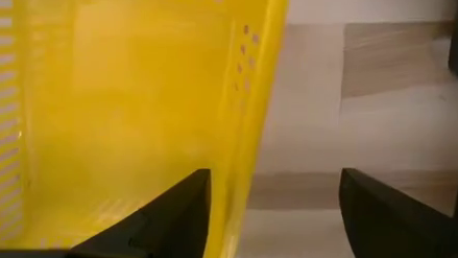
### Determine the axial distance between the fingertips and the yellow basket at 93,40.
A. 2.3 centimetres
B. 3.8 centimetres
B

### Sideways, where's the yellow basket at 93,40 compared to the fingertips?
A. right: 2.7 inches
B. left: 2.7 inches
B

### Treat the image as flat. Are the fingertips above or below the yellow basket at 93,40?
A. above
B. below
B

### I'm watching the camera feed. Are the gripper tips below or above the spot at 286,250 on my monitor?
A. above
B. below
A

